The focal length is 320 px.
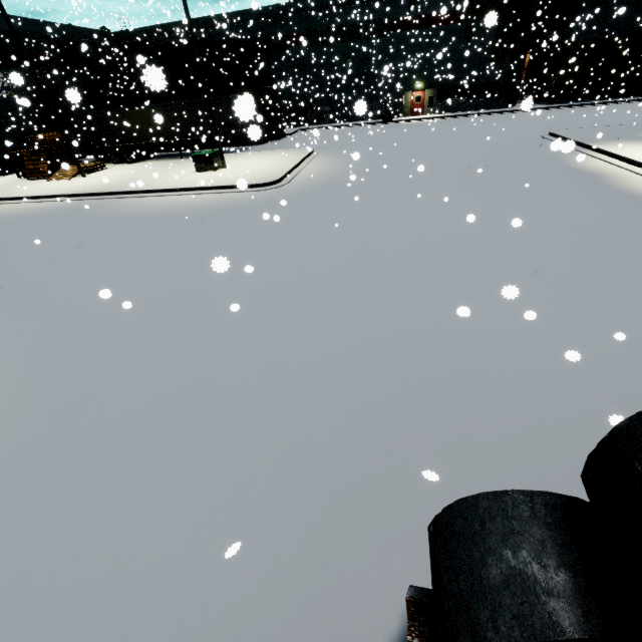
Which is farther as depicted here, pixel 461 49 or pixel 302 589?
pixel 461 49

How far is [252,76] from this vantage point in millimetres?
28125

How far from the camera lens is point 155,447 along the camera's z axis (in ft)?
14.5

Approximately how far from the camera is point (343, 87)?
3641cm

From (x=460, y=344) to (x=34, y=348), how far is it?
27.5 ft

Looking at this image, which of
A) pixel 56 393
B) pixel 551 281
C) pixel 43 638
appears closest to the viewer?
pixel 43 638

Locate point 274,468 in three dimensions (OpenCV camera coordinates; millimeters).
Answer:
(-582, 1846, 4004)

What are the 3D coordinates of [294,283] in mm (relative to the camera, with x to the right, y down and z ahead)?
(-651, -921, 7859)

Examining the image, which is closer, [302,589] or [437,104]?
[302,589]

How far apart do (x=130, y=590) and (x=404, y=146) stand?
25.3 m

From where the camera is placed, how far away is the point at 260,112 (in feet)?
98.9

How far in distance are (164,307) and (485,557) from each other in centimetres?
769

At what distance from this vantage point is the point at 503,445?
3.98 meters

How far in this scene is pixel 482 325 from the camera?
5.91 m

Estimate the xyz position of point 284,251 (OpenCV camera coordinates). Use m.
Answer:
(-1.09, -2.07, 9.52)

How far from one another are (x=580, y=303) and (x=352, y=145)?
22891 millimetres

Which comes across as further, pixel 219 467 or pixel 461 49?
pixel 461 49

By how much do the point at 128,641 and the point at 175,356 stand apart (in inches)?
156

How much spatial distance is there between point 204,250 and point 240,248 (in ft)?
3.88

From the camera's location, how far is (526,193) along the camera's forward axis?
11836mm

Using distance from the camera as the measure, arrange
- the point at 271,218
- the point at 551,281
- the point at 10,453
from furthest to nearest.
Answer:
the point at 271,218
the point at 551,281
the point at 10,453

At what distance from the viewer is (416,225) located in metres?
10.2

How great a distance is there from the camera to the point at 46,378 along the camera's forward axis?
5.82 m
